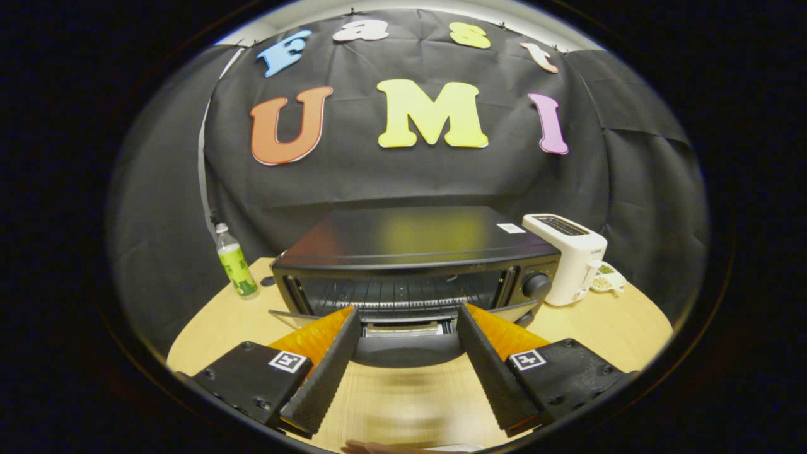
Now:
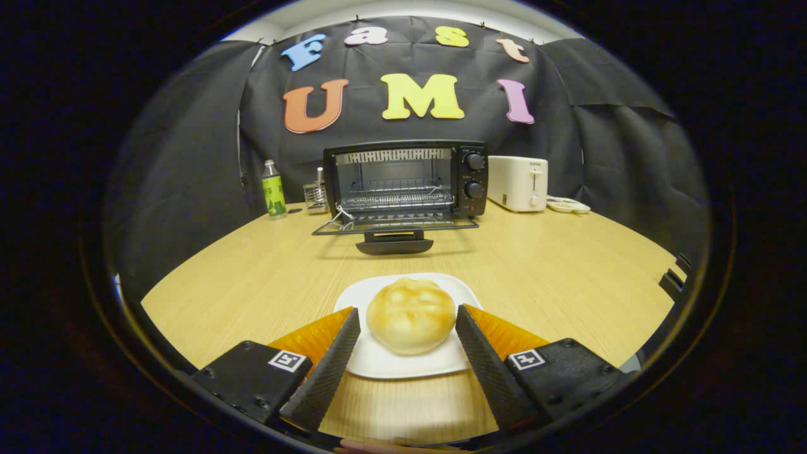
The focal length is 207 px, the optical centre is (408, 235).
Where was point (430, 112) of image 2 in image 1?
[444, 138]
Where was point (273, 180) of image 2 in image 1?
[232, 256]
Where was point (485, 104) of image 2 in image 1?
[514, 127]
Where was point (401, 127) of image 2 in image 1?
[405, 160]
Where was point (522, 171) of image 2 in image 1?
[579, 262]
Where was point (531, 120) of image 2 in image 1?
[565, 149]
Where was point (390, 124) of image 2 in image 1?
[389, 155]
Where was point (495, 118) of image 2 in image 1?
[526, 148]
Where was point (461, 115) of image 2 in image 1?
[485, 142]
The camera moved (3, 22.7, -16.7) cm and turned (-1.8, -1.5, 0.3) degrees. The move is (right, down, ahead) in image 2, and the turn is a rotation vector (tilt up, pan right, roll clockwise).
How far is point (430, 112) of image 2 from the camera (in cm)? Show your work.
Same point in image 1: (444, 138)
Lens distortion: too large to triangulate
Depth ≈ 69.7 cm
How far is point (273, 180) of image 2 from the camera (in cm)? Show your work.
Same point in image 1: (232, 256)
Lens distortion: too large to triangulate
Depth ≈ 49.4 cm
